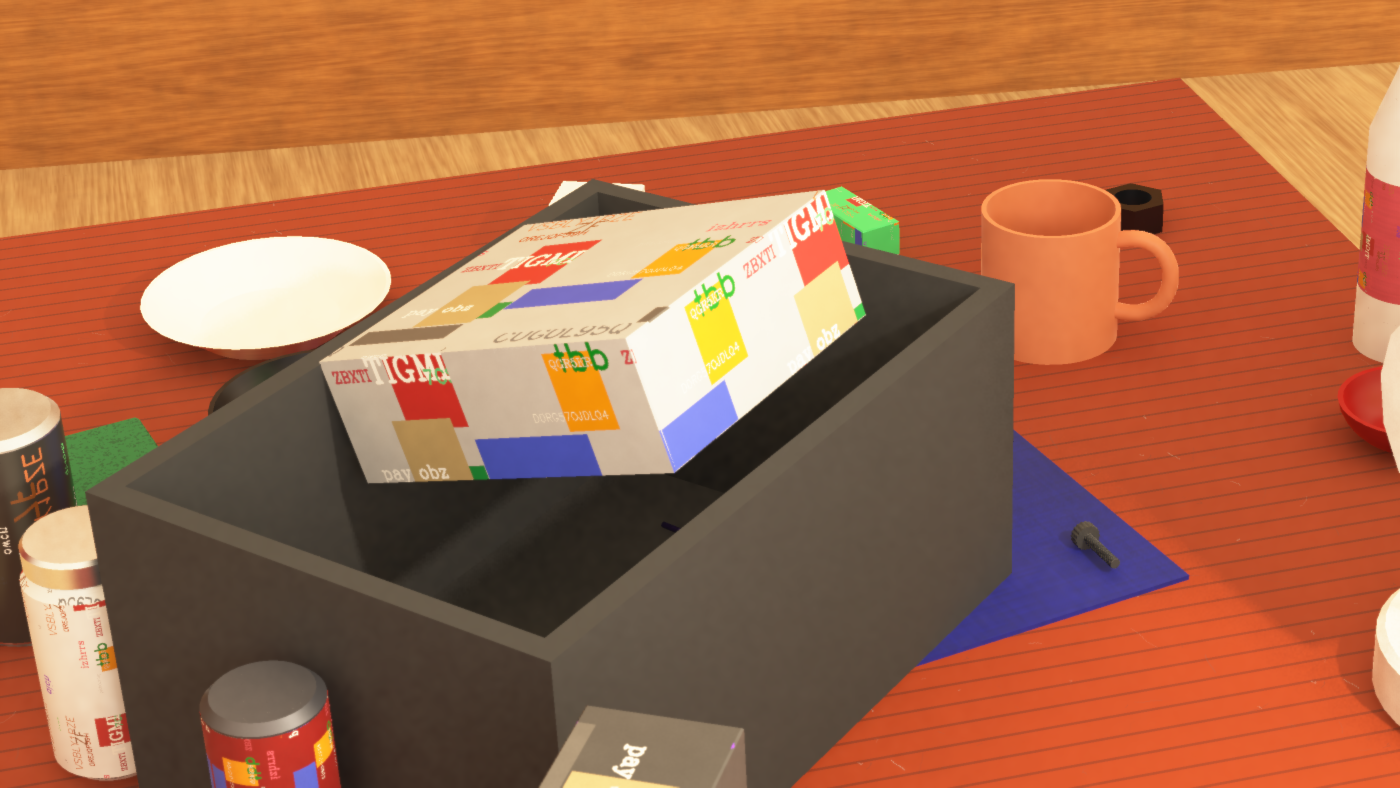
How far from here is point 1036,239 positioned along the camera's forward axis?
157.7 cm

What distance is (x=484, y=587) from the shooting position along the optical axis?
1418mm

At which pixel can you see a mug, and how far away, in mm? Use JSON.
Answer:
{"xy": [1066, 267], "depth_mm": 1584}

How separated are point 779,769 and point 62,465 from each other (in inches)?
16.05

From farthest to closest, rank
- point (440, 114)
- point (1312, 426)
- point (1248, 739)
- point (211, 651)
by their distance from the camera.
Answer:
point (440, 114), point (1312, 426), point (1248, 739), point (211, 651)

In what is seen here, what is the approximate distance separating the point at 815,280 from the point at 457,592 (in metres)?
0.282

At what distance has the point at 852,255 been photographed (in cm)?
136.6

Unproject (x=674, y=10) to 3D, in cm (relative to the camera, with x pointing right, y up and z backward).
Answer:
(-3.6, 54.5, -382.1)

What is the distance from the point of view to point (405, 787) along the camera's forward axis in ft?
3.778

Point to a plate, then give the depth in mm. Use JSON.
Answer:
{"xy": [266, 295], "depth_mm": 1737}

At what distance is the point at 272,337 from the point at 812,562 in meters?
0.572

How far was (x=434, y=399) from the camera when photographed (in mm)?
1254

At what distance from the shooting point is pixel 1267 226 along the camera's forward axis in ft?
5.797

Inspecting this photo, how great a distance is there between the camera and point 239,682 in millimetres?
1126

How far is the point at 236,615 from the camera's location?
1.168 metres

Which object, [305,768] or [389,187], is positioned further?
[389,187]

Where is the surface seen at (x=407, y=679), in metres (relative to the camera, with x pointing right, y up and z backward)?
(-0.122, -0.119, -1.118)

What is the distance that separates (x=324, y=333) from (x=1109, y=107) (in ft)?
2.079
